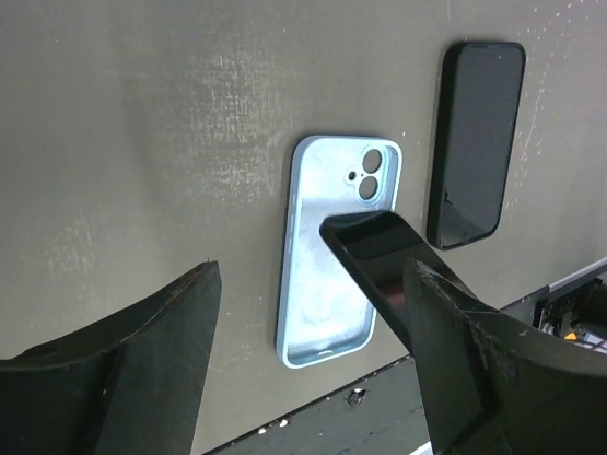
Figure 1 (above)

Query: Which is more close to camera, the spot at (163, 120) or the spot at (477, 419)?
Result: the spot at (477, 419)
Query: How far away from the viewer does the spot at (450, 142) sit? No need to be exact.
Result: roughly 292 mm
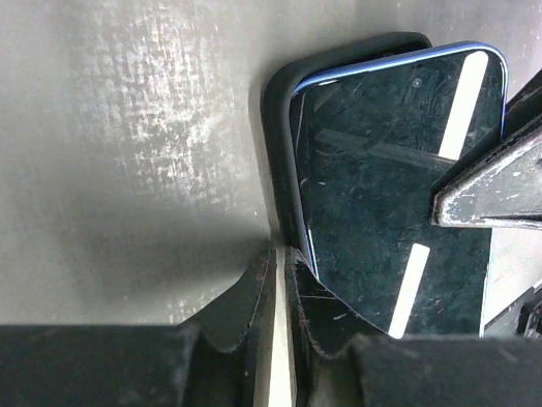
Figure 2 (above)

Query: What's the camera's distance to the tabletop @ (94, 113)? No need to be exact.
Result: roughly 99 mm
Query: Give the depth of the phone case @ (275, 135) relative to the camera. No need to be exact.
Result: roughly 128 mm
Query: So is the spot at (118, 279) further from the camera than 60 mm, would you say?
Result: yes
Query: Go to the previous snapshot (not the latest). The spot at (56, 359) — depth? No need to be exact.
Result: roughly 67 mm
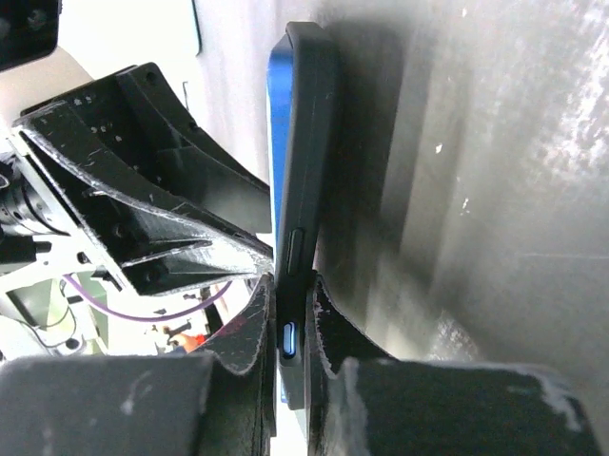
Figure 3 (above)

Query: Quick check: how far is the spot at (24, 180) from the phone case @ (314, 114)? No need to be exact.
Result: roughly 186 mm
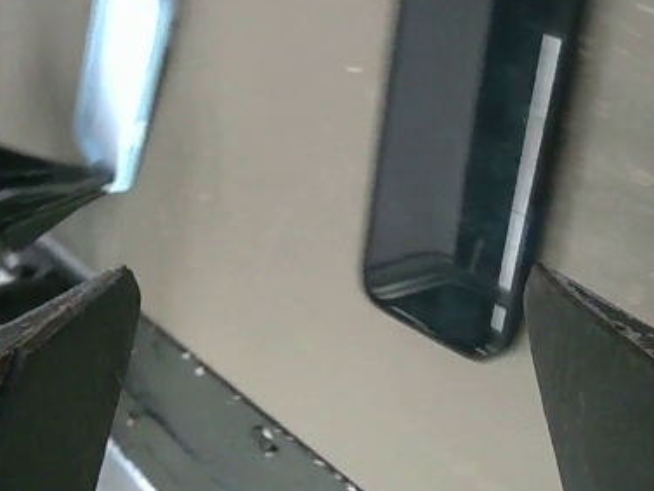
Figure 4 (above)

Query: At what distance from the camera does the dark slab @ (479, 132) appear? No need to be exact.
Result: roughly 234 mm
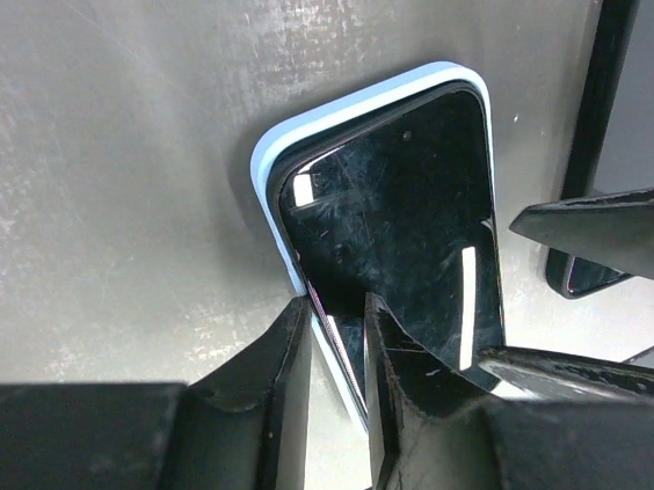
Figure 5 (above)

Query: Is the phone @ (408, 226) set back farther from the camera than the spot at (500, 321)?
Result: no
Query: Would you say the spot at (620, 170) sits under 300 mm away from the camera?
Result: yes
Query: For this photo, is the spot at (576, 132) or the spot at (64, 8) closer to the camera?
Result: the spot at (64, 8)
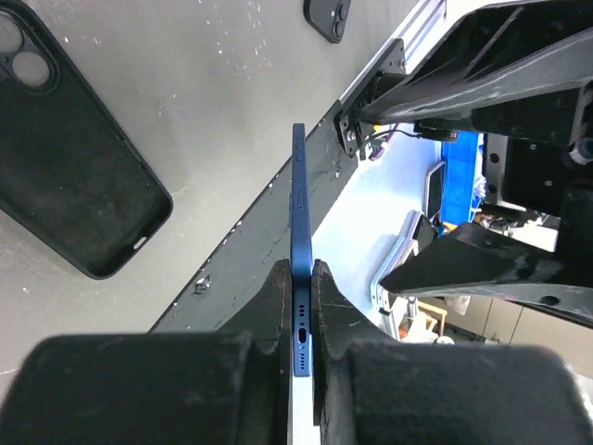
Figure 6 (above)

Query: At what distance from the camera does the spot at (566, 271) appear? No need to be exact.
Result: roughly 177 mm
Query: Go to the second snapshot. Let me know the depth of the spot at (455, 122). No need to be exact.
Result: roughly 135 mm
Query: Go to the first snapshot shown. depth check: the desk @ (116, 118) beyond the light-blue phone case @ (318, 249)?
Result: no
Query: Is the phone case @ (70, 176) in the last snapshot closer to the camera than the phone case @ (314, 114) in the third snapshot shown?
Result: no
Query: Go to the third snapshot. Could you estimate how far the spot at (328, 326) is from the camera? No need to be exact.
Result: roughly 93 mm
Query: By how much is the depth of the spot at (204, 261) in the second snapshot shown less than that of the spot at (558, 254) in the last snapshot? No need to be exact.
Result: 54 mm
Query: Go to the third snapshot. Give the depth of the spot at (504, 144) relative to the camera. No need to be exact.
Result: roughly 77 mm
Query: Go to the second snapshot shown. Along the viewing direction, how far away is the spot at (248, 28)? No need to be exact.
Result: roughly 118 mm
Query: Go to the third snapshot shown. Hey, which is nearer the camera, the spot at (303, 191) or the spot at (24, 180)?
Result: the spot at (303, 191)
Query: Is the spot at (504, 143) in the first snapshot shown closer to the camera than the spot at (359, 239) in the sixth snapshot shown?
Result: yes
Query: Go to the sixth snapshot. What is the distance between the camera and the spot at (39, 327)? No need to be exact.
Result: roughly 220 mm
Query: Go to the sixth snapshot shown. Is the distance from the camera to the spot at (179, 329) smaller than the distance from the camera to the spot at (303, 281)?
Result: no
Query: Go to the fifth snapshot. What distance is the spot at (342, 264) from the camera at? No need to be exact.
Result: roughly 138 mm
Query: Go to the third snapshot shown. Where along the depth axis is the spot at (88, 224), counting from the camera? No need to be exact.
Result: roughly 170 mm
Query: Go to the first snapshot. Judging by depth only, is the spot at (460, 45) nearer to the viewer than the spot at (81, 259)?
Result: no
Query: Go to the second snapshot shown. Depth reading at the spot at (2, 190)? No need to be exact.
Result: roughly 92 mm
